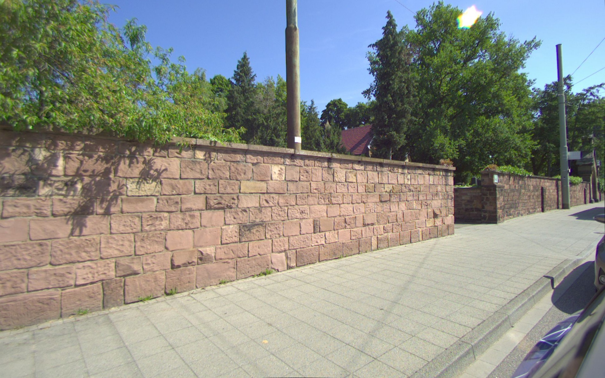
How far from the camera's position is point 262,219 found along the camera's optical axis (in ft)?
15.9

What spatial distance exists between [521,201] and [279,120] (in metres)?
16.9

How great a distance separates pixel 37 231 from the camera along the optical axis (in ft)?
10.2

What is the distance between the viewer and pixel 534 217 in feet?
45.9

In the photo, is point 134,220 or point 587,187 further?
point 587,187

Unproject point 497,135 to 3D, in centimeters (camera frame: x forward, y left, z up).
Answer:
(2741, -1744, 422)

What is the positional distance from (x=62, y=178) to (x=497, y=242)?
891 cm

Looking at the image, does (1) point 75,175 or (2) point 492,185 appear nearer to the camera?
(1) point 75,175

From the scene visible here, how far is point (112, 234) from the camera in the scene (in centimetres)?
354

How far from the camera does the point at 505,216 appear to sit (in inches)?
511

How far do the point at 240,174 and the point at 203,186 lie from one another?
1.94 ft

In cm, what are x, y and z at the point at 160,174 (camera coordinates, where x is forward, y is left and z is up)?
(389, 171, 13)

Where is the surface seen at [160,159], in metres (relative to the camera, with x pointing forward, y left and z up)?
(3.90, 1.72, 0.31)

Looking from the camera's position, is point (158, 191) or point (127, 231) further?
point (158, 191)

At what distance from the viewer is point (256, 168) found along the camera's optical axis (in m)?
4.81

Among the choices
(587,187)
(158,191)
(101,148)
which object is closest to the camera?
(101,148)

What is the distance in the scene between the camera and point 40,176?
3141 millimetres

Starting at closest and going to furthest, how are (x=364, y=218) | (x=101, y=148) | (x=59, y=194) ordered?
(x=59, y=194) < (x=101, y=148) < (x=364, y=218)

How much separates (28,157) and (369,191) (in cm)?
548

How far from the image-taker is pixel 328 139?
2969 centimetres

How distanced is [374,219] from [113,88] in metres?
5.17

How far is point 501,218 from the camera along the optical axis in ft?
41.3

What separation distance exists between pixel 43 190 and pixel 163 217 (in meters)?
1.20
